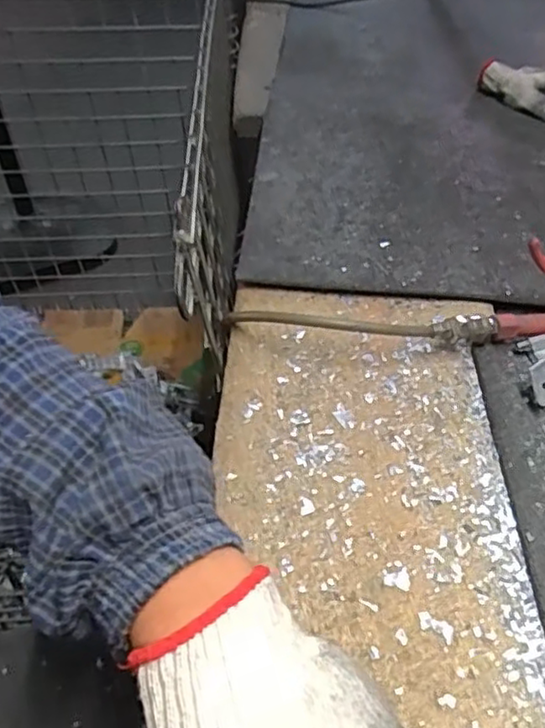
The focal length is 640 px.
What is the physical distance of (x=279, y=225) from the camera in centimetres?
63.0

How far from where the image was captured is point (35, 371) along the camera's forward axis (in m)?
0.33

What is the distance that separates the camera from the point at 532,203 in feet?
2.24

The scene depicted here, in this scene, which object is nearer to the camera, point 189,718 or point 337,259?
point 189,718

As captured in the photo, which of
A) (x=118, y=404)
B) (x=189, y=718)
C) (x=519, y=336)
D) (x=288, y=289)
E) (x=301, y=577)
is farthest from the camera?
(x=288, y=289)

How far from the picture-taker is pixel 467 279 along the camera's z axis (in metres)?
0.57

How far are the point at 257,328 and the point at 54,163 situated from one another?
91.0 cm

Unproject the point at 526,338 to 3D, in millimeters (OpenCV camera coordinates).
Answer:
(210, -22, 509)

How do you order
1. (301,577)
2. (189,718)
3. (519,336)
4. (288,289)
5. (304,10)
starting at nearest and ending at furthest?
(189,718)
(301,577)
(519,336)
(288,289)
(304,10)

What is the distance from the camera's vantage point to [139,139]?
3.988ft

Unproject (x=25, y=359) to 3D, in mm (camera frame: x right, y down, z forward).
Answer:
(-119, -3, 328)

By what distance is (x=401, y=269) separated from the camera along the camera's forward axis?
0.59 metres

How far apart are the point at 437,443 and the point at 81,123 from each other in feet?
3.35

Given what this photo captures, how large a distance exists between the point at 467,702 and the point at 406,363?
0.25 meters

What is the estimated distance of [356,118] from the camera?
0.79 metres

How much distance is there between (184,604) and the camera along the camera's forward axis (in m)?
0.27

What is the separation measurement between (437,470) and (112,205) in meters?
1.07

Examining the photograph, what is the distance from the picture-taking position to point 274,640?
0.882 feet

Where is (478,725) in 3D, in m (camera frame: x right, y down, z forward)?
(0.106, 0.184, 0.330)

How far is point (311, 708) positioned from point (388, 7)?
1.21 meters

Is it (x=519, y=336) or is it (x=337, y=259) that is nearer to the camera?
(x=519, y=336)

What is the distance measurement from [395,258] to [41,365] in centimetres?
36.8

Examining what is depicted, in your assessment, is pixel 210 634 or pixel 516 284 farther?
pixel 516 284
